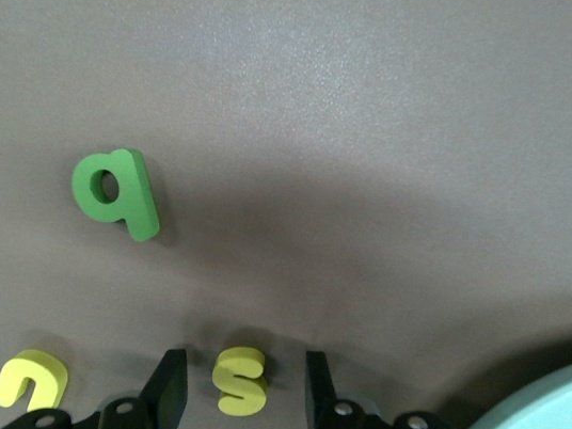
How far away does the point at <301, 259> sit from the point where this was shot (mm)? approx. 152 mm
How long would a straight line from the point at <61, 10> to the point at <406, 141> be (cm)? approx. 12.6 cm
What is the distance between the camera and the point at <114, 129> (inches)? approx. 5.7 in
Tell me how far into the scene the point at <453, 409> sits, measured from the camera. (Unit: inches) approx. 6.3 in
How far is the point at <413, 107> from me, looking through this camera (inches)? approx. 5.6 in
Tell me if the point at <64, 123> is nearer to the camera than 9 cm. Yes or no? no
